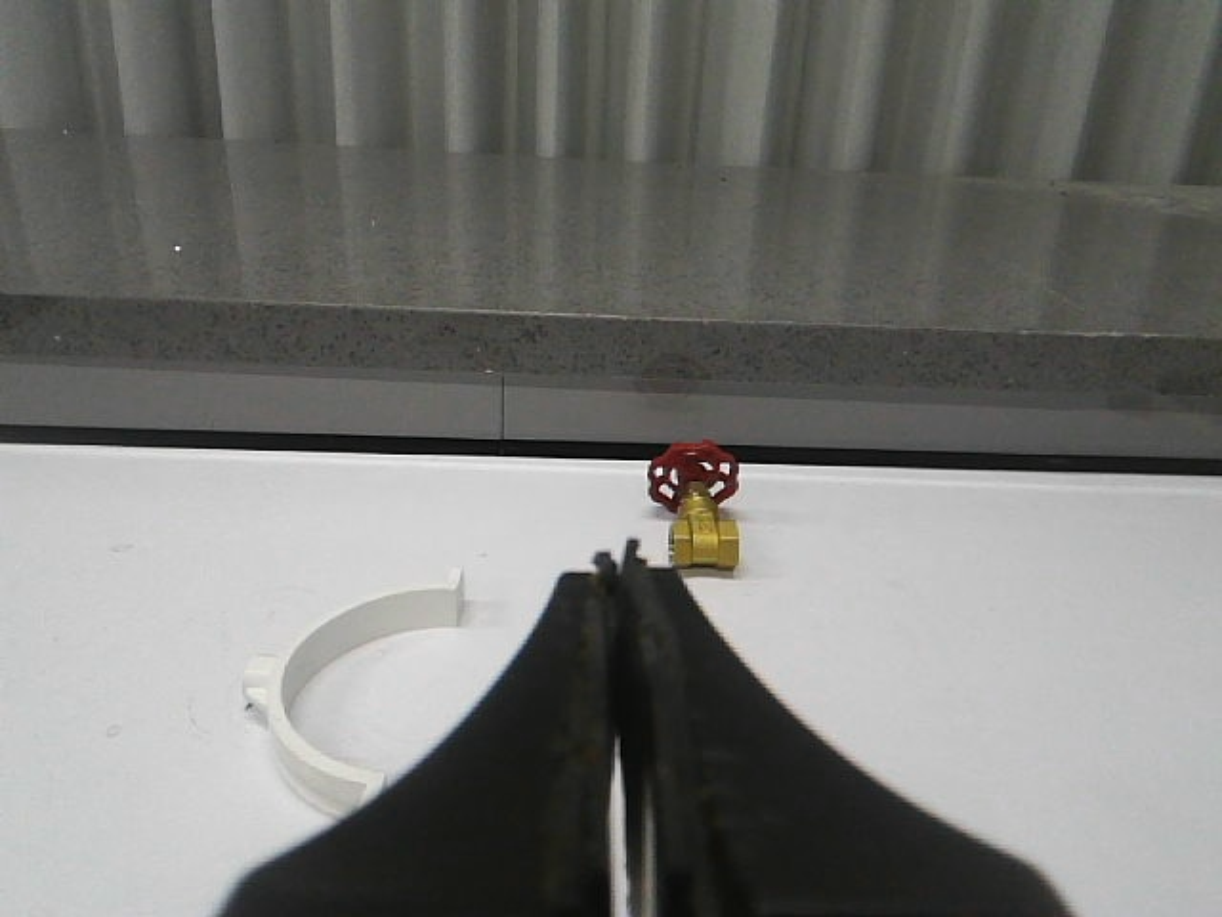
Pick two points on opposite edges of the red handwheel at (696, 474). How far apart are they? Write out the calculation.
True size ~ 5.0 cm
Edges: (650, 481), (737, 469)
Size in pixels = sqrt((737 - 650)**2 + (481 - 469)**2) = 88 px
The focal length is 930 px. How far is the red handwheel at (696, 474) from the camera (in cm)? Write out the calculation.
Depth = focal length * true size / size in pixels = 930 * 5.0 / 88 = 52.8 cm
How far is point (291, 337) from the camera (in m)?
0.567
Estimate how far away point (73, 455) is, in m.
0.582
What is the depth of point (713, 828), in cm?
6.6
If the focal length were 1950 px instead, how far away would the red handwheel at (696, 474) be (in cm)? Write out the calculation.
Depth = focal length * true size / size in pixels = 1950 * 5.0 / 88 = 110.8 cm
